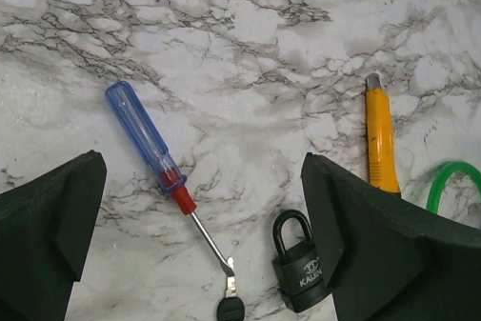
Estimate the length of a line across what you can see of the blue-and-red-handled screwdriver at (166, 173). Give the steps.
Real size ≈ 19.0 cm
Edges: (114, 85), (228, 276)
Apparent size = sqrt((228 - 114)^2 + (276 - 85)^2) = 222 px
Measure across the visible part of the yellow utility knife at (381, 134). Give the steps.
Real size ≈ 2.8 cm
Edges: (367, 136), (392, 134)
Apparent size = sqrt((392 - 367)^2 + (136 - 134)^2) = 25 px
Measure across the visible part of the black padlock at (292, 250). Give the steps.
Real size ≈ 8.8 cm
Edges: (281, 213), (309, 307)
Apparent size = sqrt((309 - 281)^2 + (307 - 213)^2) = 98 px
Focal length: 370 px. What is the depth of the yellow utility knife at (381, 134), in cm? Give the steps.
Depth = focal length * real size / apparent size = 370 * 2.8 / 25 = 41.4 cm
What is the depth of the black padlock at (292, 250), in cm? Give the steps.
Depth = focal length * real size / apparent size = 370 * 8.8 / 98 = 33.2 cm
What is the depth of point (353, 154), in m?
0.41
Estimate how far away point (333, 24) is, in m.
0.41
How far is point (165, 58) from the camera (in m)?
0.32
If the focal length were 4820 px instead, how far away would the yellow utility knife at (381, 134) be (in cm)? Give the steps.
Depth = focal length * real size / apparent size = 4820 * 2.8 / 25 = 539.8 cm
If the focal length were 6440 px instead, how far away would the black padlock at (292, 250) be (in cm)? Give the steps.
Depth = focal length * real size / apparent size = 6440 * 8.8 / 98 = 578.3 cm
